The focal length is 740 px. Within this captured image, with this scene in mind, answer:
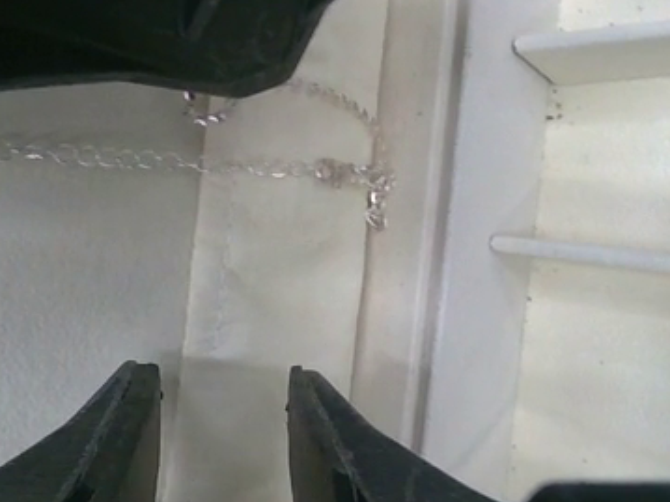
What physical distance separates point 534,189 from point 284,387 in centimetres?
9.4

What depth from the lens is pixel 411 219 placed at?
0.184 m

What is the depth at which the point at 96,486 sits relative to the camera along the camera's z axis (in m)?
0.081

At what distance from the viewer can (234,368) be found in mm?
171

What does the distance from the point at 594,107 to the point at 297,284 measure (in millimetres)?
101

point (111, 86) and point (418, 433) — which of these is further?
point (418, 433)

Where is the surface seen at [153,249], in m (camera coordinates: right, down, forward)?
(-0.040, 0.000, 0.157)

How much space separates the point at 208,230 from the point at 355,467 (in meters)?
0.086

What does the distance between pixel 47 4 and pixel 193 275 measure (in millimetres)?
86

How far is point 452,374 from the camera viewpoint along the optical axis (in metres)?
0.189

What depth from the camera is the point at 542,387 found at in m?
0.218

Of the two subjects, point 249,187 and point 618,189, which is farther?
point 618,189

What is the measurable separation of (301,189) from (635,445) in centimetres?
11.4

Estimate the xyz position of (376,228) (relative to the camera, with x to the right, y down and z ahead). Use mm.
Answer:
(10, -5, 189)

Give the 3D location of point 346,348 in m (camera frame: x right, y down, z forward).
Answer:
(0.003, 0.025, 0.191)

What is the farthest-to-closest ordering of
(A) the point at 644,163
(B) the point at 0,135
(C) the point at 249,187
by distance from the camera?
(A) the point at 644,163 → (C) the point at 249,187 → (B) the point at 0,135

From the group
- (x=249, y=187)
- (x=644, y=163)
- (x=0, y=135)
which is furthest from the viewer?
(x=644, y=163)

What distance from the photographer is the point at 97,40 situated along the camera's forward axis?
9.6 centimetres

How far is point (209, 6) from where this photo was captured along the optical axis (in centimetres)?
9.9

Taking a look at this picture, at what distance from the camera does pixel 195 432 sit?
16.6 centimetres

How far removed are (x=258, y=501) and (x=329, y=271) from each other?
60mm

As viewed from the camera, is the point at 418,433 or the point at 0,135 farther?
the point at 418,433

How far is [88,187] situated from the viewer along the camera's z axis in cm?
14.5
